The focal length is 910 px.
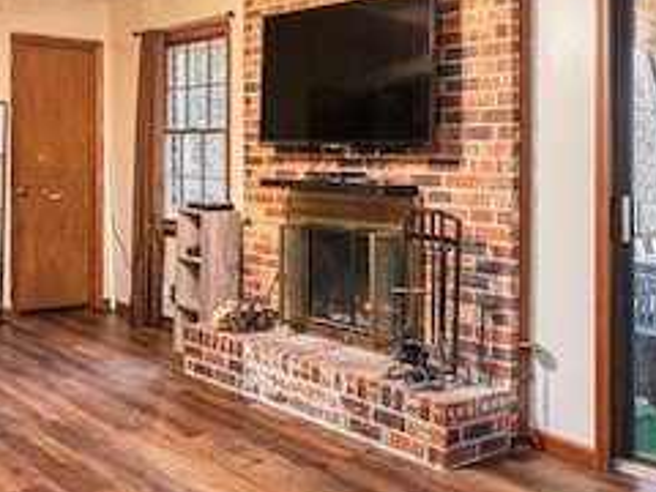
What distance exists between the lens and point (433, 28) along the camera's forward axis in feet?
13.4

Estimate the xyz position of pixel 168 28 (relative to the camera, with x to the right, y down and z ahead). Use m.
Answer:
(-1.13, -1.53, 6.29)

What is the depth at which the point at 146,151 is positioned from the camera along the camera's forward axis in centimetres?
652

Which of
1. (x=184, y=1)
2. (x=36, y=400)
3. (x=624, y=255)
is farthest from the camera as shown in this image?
(x=184, y=1)

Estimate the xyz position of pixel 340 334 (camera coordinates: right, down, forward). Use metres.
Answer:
(0.06, 0.45, 4.66)

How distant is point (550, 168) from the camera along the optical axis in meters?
3.88

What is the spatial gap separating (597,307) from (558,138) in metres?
0.72

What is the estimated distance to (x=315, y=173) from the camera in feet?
16.1

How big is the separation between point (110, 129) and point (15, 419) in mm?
3333

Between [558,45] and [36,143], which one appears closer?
[558,45]

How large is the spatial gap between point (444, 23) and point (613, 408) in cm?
184

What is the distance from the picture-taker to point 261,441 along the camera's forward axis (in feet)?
12.9

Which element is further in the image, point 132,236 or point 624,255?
point 132,236

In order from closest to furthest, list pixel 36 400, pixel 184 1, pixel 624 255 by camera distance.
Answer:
pixel 624 255
pixel 36 400
pixel 184 1

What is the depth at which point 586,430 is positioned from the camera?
3795 mm

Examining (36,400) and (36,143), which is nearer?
(36,400)

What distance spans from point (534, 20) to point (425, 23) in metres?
0.51

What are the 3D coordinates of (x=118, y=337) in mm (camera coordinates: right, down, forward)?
(-1394, 602, 6046)

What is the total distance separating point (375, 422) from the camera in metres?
3.91

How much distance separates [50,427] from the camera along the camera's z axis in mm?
4046

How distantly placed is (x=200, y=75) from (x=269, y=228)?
63.3 inches

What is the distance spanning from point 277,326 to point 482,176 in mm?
1570

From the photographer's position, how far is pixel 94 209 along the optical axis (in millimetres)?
6973
